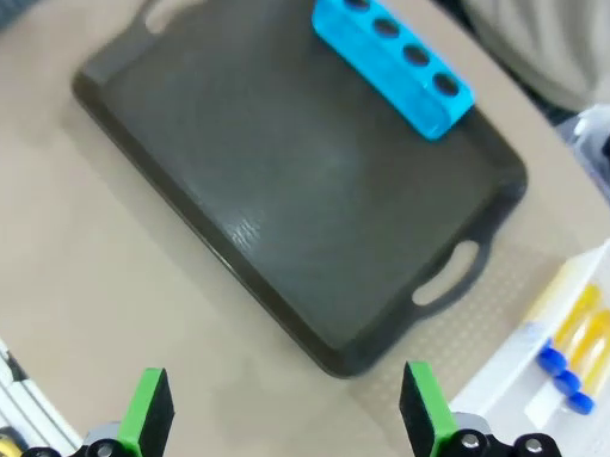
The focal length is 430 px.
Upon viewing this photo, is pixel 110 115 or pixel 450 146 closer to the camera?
pixel 110 115

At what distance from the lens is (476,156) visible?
16.76 inches

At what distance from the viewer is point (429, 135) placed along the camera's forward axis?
1.339ft

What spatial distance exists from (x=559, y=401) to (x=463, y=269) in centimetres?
19.8

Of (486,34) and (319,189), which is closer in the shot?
(319,189)

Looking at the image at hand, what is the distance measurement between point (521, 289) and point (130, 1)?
524 millimetres

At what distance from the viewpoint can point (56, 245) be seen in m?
0.362

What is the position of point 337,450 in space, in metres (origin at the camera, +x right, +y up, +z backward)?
(0.032, -0.203, -0.362)

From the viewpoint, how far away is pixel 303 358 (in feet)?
1.226

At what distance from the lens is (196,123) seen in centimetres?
39.4

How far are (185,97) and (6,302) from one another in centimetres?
26.8

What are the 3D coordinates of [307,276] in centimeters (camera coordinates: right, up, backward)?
(0.2, -4.2, -38.2)

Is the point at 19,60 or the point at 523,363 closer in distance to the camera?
the point at 523,363

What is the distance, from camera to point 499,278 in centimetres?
41.0

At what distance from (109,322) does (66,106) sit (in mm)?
224

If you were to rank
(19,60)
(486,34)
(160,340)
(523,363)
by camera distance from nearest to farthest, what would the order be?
(523,363) < (160,340) < (19,60) < (486,34)

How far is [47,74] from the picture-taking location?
38.8cm

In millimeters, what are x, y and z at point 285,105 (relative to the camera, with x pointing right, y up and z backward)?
(-18, 119, -407)

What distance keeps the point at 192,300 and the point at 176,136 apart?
0.153m

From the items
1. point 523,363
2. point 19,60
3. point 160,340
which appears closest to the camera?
point 523,363

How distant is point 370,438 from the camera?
1.205ft

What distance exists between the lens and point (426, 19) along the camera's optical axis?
17.83 inches

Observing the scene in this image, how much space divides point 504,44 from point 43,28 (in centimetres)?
57.9
